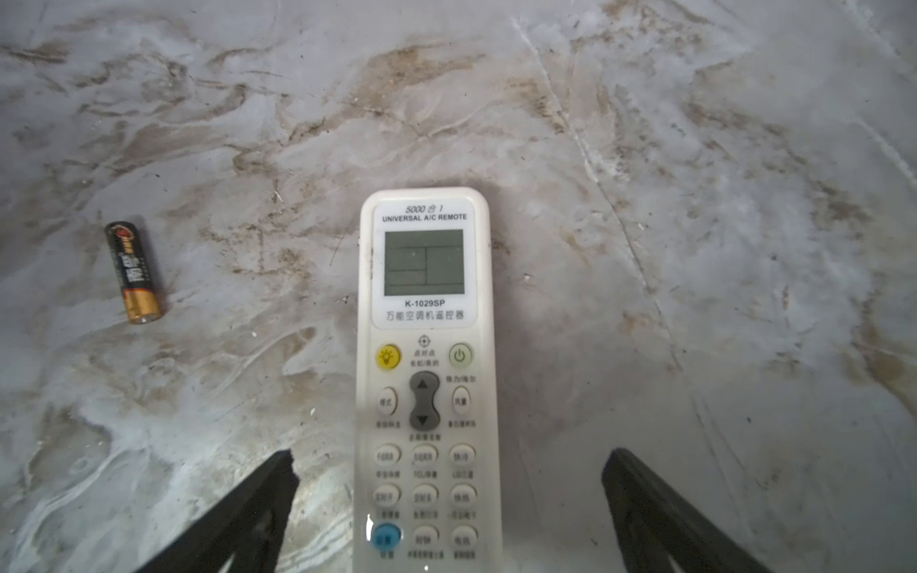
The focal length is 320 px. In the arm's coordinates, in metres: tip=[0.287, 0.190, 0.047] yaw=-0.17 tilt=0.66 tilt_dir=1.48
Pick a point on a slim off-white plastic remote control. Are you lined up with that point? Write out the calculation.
Slim off-white plastic remote control: pixel (428, 522)
Going straight down, the gripper lands at: (451, 447)
Error right in the image ≈ -0.008 m
Error up in the image ≈ -0.023 m
Image right, in the arm's axes = (cos(yaw), sin(yaw)) = (cos(-0.17), sin(-0.17)) = (0.986, -0.169)
Image up, in the arm's axes = (-sin(yaw), cos(yaw)) = (0.169, 0.986)
Move = error right * image right + error up * image up = -0.008 * (0.986, -0.169) + (-0.023) * (0.169, 0.986) = (-0.012, -0.021) m
Target = tip + move = (0.287, 0.190) + (-0.012, -0.021) = (0.275, 0.169) m
Distance to move = sqrt((-0.012)^2 + (-0.021)^2) = 0.024 m
Lined up (within 0.02 m)? 0.024 >= 0.02, so no
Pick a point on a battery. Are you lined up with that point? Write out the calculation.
Battery: pixel (122, 235)
Going straight down, the gripper lands at: (451, 447)
Error right in the image ≈ -0.142 m
Error up in the image ≈ 0.078 m
Image right, in the arm's axes = (cos(yaw), sin(yaw)) = (cos(-0.17), sin(-0.17)) = (0.986, -0.169)
Image up, in the arm's axes = (-sin(yaw), cos(yaw)) = (0.169, 0.986)
Move = error right * image right + error up * image up = -0.142 * (0.986, -0.169) + 0.078 * (0.169, 0.986) = (-0.127, 0.101) m
Target = tip + move = (0.287, 0.190) + (-0.127, 0.101) = (0.160, 0.291) m
Distance to move = sqrt((-0.127)^2 + 0.101^2) = 0.162 m
Lined up (within 0.02 m)? 0.162 >= 0.02, so no
